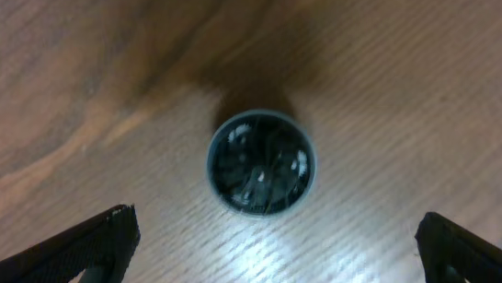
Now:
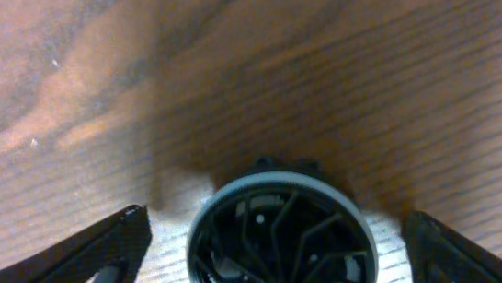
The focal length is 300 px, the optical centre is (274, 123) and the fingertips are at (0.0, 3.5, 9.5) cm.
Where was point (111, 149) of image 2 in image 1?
[139, 138]
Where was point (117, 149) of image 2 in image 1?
[143, 137]
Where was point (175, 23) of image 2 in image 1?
[165, 49]
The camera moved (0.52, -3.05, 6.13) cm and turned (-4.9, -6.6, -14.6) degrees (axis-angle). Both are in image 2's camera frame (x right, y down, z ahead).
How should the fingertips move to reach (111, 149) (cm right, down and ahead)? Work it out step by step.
Match in image 1: (139, 138)
Lens distortion: small
Without the rotation = (139, 138) rotated by (4.9, 6.6, 14.6) degrees = (182, 84)
Shift in x = 182 − 111 = 71 px
Pixels from centre = 182 − 274 = -92 px
Depth = (focal length × move right − pixels from centre × move ahead) / shift = (300 × 0.52 − (-92) × 6.13) / 71 = (156 − (-563.96)) / 71 = 719.96 / 71 = 10.1 cm
Right of the camera = (x − centre x) × depth / focal length = (111 − 274) × 10.1 / 300 = -5.5 cm
Down from the camera = (y − centre y) × depth / focal length = (149 − 123) × 10.1 / 300 = 0.9 cm
Offset = (right, down, depth) − fingertips = (-5.5, 0.9, 10.1) − (0.0, 3.5, 9.5) = (-5.5, -2.6, 0.6) cm
If I closed now, would that point be between the fingertips? no
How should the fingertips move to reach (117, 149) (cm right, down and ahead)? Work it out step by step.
Match in image 1: (143, 137)
Lens distortion: small
Without the rotation = (143, 137) rotated by (4.9, 6.6, 14.6) degrees = (185, 84)
Shift in x = 185 − 117 = 68 px
Pixels from centre = 185 − 274 = -89 px
Depth = (focal length × move right − pixels from centre × move ahead) / shift = (300 × 0.52 − (-89) × 6.13) / 68 = (156 − (-545.57)) / 68 = 701.57 / 68 = 10.3 cm
Right of the camera = (x − centre x) × depth / focal length = (117 − 274) × 10.3 / 300 = -5.4 cm
Down from the camera = (y − centre y) × depth / focal length = (149 − 123) × 10.3 / 300 = 0.9 cm
Offset = (right, down, depth) − fingertips = (-5.4, 0.9, 10.3) − (0.0, 3.5, 9.5) = (-5.4, -2.6, 0.8) cm
If I closed now, would that point be between the fingertips? no
